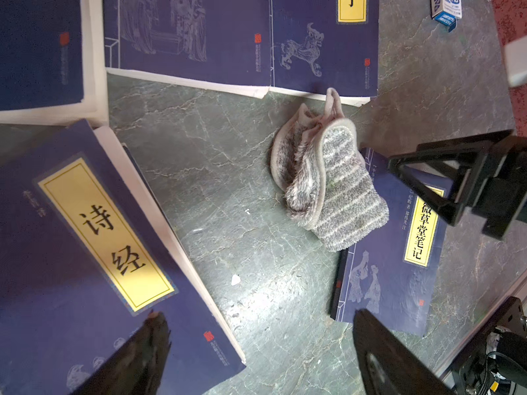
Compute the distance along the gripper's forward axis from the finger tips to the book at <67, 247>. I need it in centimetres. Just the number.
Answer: 4.1
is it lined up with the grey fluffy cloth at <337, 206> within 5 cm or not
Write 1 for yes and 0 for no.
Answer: 0
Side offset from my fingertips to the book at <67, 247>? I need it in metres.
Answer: left 0.114
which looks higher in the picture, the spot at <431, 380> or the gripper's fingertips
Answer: the gripper's fingertips
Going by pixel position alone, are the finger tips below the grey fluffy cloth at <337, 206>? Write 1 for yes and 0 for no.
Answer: 1
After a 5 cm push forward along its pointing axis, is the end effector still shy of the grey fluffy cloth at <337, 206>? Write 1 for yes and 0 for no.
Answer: 1
